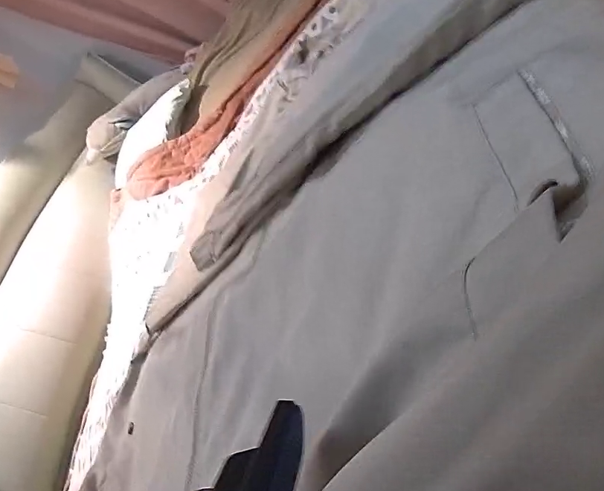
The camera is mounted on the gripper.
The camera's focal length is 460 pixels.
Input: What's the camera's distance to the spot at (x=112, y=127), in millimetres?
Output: The depth is 1486 millimetres.
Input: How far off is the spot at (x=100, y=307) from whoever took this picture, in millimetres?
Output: That's 1254 millimetres.
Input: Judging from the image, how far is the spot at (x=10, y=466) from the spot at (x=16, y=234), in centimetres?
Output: Just about 69.0 centimetres.
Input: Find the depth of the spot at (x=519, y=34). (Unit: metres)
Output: Approximately 0.218 metres.
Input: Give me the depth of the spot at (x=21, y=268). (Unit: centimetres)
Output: It's roughly 120.8 centimetres from the lens.
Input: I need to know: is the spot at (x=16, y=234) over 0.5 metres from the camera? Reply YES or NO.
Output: YES
